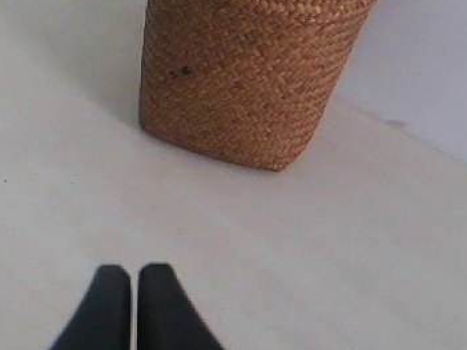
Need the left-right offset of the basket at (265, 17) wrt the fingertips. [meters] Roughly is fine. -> 0.11 meters right.
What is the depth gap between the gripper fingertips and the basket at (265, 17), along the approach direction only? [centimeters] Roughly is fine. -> 44 centimeters.
